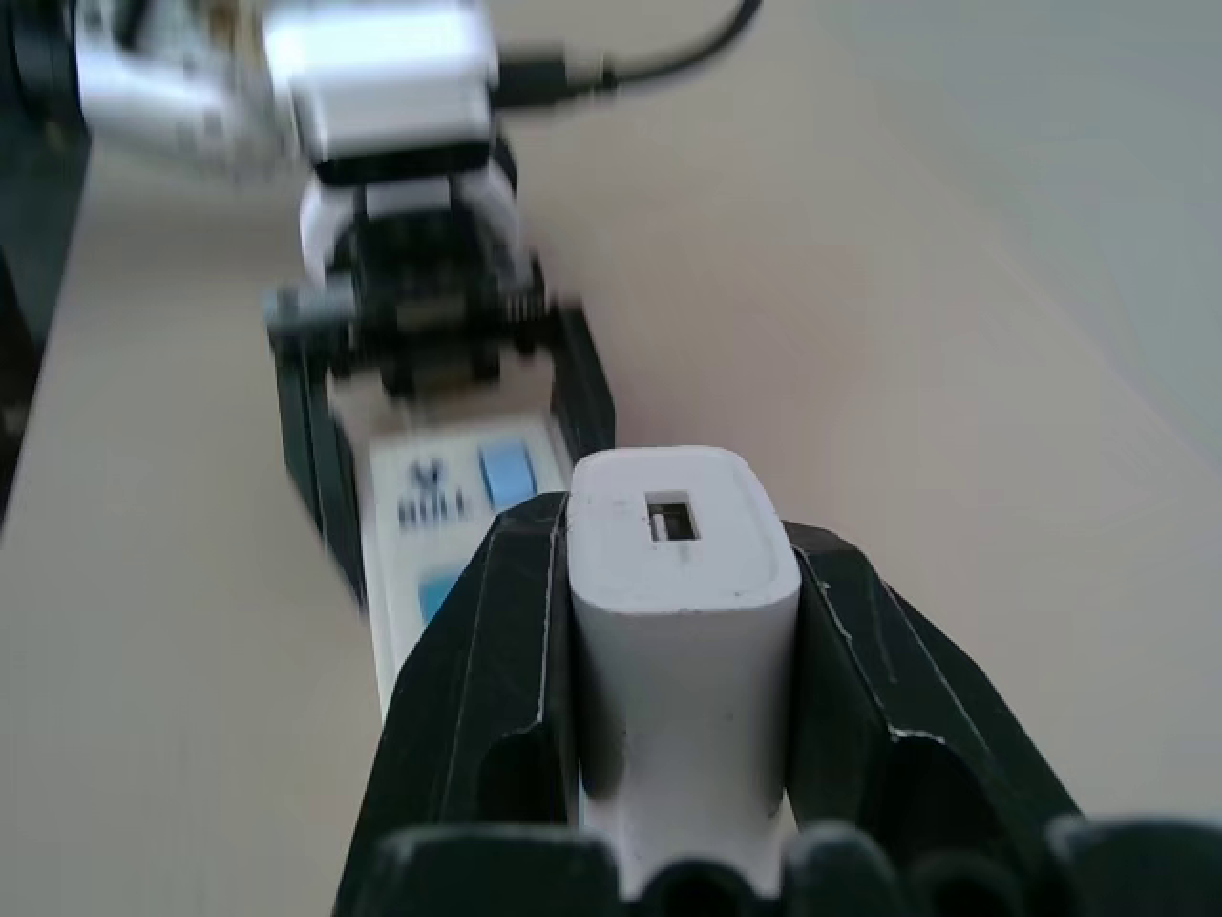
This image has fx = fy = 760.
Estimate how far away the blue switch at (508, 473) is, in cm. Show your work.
Physical span ~ 1.2 cm
Endpoints: (486, 480), (532, 467)
Span in the image = sqrt((532 - 486)**2 + (480 - 467)**2) = 48 px
Distance from the camera = focal length * physical span / span in the image = 760 * 1.2 / 48 = 19.0 cm
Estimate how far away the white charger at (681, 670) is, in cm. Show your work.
Physical span ~ 2.0 cm
Endpoints: (581, 672), (789, 669)
Span in the image = sqrt((789 - 581)**2 + (672 - 669)**2) = 208 px
Distance from the camera = focal length * physical span / span in the image = 760 * 2.0 / 208 = 7.3 cm
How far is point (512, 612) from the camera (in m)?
0.068
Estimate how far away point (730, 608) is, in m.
0.068
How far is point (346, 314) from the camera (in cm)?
19.5
